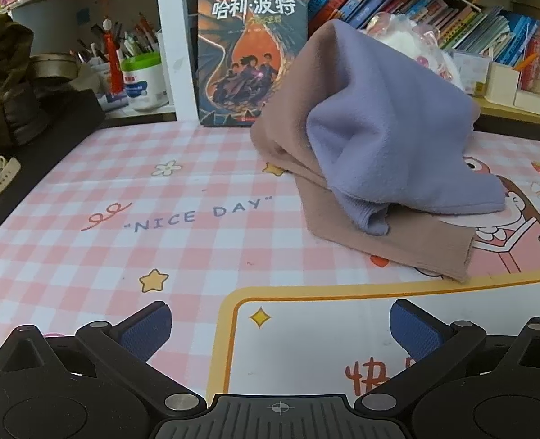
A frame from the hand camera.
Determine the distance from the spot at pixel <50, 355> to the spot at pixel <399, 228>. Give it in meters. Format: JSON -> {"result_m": 0.286}
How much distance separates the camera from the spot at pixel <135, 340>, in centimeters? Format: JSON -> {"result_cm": 10.2}
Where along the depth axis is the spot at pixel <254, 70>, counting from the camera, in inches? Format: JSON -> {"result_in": 17.4}
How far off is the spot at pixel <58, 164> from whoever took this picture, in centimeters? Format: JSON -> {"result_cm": 45.6}
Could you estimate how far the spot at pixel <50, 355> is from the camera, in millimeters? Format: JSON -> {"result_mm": 65}
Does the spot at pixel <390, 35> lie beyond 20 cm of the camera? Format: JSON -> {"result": true}
